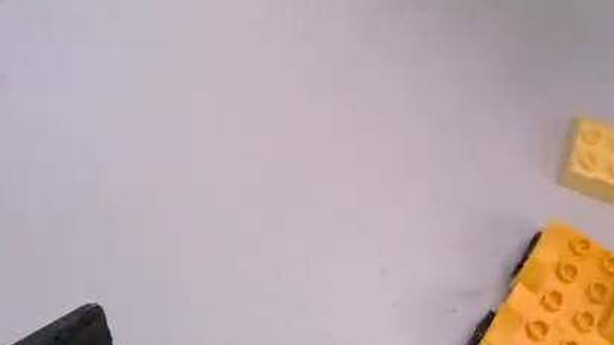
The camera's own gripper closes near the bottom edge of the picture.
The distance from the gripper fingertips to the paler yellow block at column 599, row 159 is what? About 24.6 centimetres from the paler yellow block at column 599, row 159.
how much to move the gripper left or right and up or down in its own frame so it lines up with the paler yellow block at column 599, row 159 To center the paler yellow block at column 599, row 159 on the tool axis, the gripper moves 11.1 centimetres to the right and 8.5 centimetres down.
